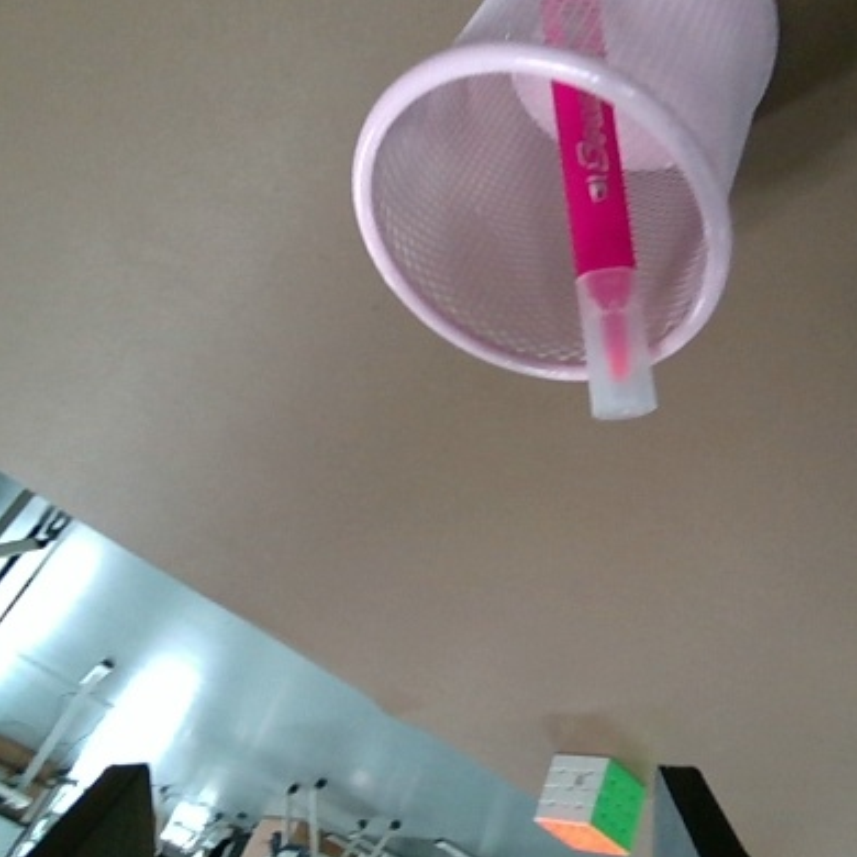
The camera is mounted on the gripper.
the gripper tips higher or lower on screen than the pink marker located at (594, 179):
Lower.
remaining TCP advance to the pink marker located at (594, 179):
39 mm.
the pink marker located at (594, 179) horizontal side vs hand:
Right.
